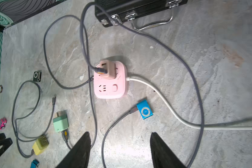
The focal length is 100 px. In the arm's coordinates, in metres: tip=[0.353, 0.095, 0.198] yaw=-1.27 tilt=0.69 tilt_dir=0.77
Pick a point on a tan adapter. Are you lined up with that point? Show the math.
Tan adapter: at (107, 69)
Going straight down, the gripper lands at: (143, 111)
Gap right in the picture ≈ -0.073 m
Gap up in the picture ≈ 0.095 m
Picture right, in the arm's axes = (cos(yaw), sin(yaw)) = (cos(-1.27), sin(-1.27)) = (0.296, -0.955)
Picture up, in the arm's axes = (-sin(yaw), cos(yaw)) = (0.955, 0.296)
Move = gap right · picture right + gap up · picture up = -0.073 · (0.296, -0.955) + 0.095 · (0.955, 0.296) = (0.069, 0.098) m
New position = tip + move = (0.353, 0.095) + (0.069, 0.098) = (0.422, 0.193) m
Length of the move = √(0.069² + 0.098²) = 0.120 m
Lined up (within 0.02 m)? 0.120 ≥ 0.02, so no
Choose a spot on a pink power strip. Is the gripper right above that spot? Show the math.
Pink power strip: at (112, 89)
Going straight down, the gripper lands at: (143, 111)
Gap right in the picture ≈ -0.080 m
Gap up in the picture ≈ 0.052 m
Picture right, in the arm's axes = (cos(yaw), sin(yaw)) = (cos(-1.27), sin(-1.27)) = (0.296, -0.955)
Picture up, in the arm's axes = (-sin(yaw), cos(yaw)) = (0.955, 0.296)
Move = gap right · picture right + gap up · picture up = -0.080 · (0.296, -0.955) + 0.052 · (0.955, 0.296) = (0.026, 0.092) m
New position = tip + move = (0.353, 0.095) + (0.026, 0.092) = (0.379, 0.187) m
Length of the move = √(0.026² + 0.092²) = 0.096 m
Lined up (within 0.02 m)? 0.096 ≥ 0.02, so no
